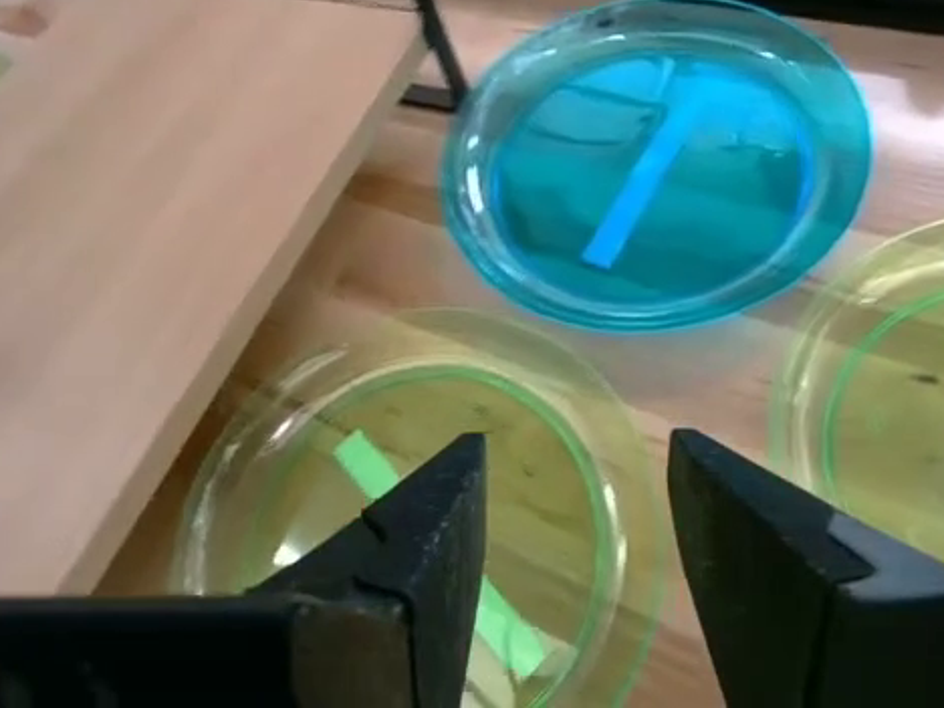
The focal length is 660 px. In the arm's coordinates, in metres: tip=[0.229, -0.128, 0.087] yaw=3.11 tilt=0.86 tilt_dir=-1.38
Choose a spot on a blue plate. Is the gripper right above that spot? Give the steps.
Blue plate: pixel (656, 156)
Going straight down, the gripper lands at: (639, 554)
Gap right in the image ≈ 0.019 m
Gap up in the image ≈ 0.149 m
Image right, in the arm's axes = (cos(yaw), sin(yaw)) = (cos(3.11), sin(3.11)) = (-1.000, 0.032)
Image up, in the arm's axes = (-sin(yaw), cos(yaw)) = (-0.032, -1.000)
Move = gap right · image right + gap up · image up = 0.019 · (-1.000, 0.032) + 0.149 · (-0.032, -1.000) = (-0.024, -0.148) m
Goal = tip + move = (0.229, -0.128) + (-0.024, -0.148) = (0.205, -0.276) m
Distance to move = √((-0.024)² + (-0.148)²) = 0.150 m
Lined up (within 0.02 m)? 0.150 ≥ 0.02, so no
